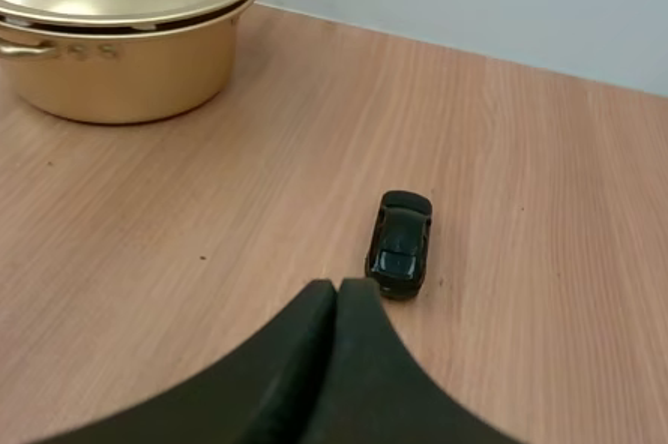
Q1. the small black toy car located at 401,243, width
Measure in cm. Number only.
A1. 2.7

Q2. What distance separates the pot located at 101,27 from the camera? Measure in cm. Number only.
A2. 28.1

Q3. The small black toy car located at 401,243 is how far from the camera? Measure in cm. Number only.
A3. 27.0

